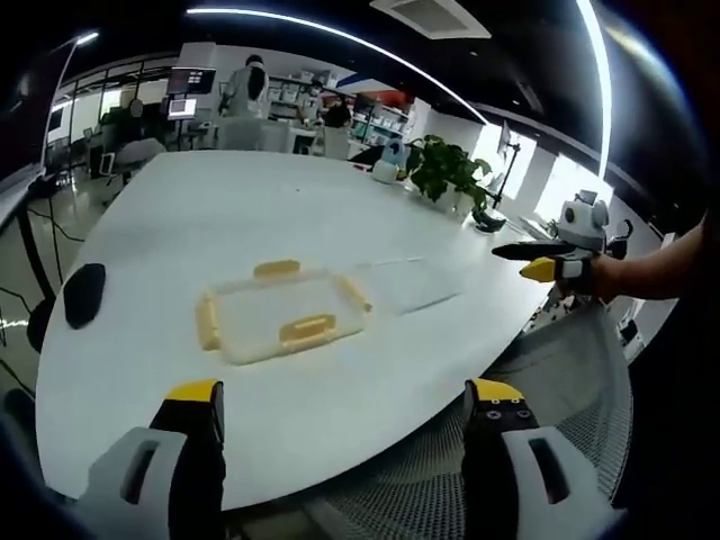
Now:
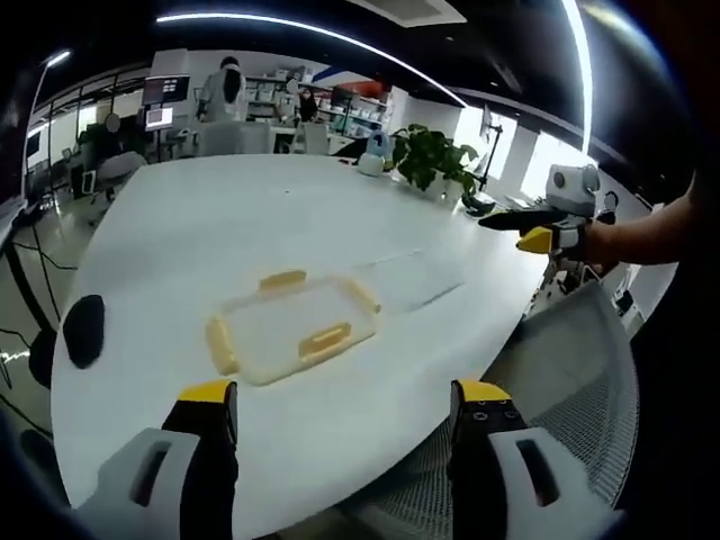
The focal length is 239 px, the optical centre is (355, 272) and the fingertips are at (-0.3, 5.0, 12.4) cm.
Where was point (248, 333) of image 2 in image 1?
[235, 314]
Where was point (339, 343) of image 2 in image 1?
[322, 334]
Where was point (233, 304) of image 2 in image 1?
[227, 287]
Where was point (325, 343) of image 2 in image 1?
[307, 331]
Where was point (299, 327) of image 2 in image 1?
[285, 315]
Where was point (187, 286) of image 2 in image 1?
[185, 266]
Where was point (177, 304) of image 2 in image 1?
[173, 281]
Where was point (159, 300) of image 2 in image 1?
[157, 276]
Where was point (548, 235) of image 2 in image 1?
[551, 265]
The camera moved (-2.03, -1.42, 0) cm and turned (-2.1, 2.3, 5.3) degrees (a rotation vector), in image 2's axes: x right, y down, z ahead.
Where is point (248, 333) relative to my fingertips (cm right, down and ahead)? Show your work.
In image 1: (235, 314)
Lens distortion: too large to triangulate
Depth: about 22.9 cm
Right of the camera: about -11.3 cm
Down from the camera: about 6.4 cm
Offset = (right, down, depth) - fingertips = (-11.3, 6.4, 22.9) - (-0.3, 5.0, 12.4) = (-11.0, 1.4, 10.5) cm
Between the fingers? no
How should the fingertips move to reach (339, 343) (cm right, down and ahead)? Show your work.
In image 1: (322, 334)
Lens distortion: small
Without the rotation = (322, 334) rotated by (2.1, -2.3, -5.3) degrees = (318, 328)
Shift in x = 318 - 339 = -21 px
Pixels from centre = 318 - 355 = -37 px
Depth = (focal length * move right - pixels from centre * move ahead) / shift = (239 * (-2.03) - (-37) * 0) / (-21) = (-485.17 - 0) / (-21) = -485.17 / (-21) = 23.1 cm
Right of the camera: about -1.6 cm
Down from the camera: about 7.1 cm
Offset = (right, down, depth) - fingertips = (-1.6, 7.1, 23.1) - (-0.3, 5.0, 12.4) = (-1.3, 2.1, 10.7) cm
Between the fingers? no
